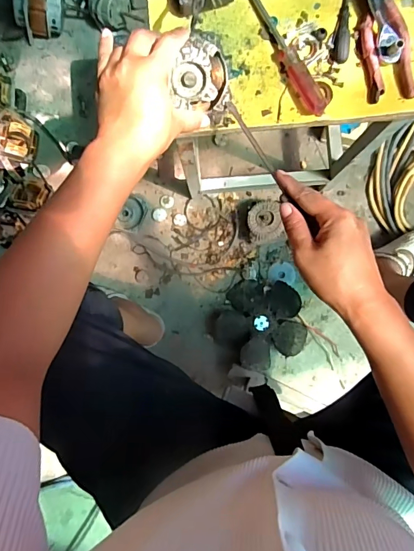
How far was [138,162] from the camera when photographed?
13.98 inches

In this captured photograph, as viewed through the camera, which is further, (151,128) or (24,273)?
(151,128)

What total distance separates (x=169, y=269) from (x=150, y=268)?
0.139 ft

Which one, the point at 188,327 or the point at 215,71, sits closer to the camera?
the point at 215,71

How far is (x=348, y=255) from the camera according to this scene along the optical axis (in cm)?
37.1

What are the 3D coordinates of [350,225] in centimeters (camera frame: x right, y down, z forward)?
(13.0, -4.5, 37.3)

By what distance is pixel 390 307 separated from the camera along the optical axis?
1.206 ft

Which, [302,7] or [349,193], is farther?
[349,193]

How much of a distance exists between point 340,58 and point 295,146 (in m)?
0.45

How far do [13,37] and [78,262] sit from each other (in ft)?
3.01

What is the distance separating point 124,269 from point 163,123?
589 mm

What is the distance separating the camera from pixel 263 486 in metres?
0.32

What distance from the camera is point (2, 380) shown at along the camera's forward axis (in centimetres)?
30.7

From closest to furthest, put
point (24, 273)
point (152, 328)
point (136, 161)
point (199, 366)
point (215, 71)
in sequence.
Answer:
point (24, 273) → point (136, 161) → point (215, 71) → point (152, 328) → point (199, 366)

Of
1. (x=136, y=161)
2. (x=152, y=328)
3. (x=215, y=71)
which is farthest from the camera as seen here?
(x=152, y=328)

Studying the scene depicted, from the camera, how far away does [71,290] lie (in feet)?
1.11

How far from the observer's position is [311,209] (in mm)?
392

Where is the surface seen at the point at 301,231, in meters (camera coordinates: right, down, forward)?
(0.089, -0.042, 0.392)

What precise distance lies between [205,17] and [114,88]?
21.8 centimetres

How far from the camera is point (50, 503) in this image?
34.72 inches

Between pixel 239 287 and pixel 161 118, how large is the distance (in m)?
0.57

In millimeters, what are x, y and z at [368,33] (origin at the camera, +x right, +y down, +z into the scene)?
(190, -286, 479)

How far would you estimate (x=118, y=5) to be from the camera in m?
0.88
